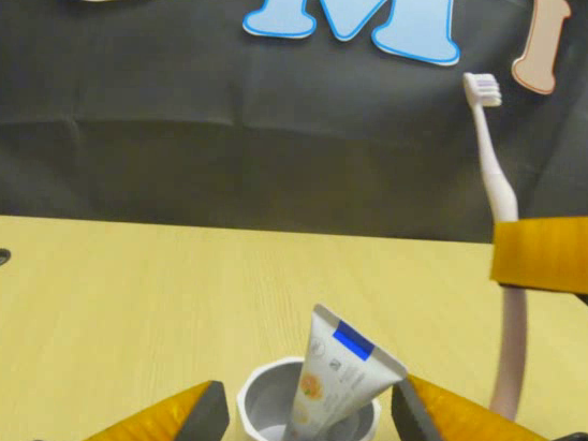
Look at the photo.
Input: Does the spot at (358, 13) lie farther from the camera than the wooden table seen at (75, 309)?
Output: yes
Input: What's the camera-distance offset of the spot at (354, 260) beyond the toothpaste tube seen at (338, 371), in cm?
Output: 39.9 cm
Input: Tell which is farther away: the spot at (564, 347) or the spot at (70, 146).
Output: the spot at (70, 146)
Input: How far back from the lens is the spot at (562, 426), in cm?
Output: 22.1 cm
Input: How far from the camera would you say the spot at (317, 115) is, in cm?
Output: 55.0 cm
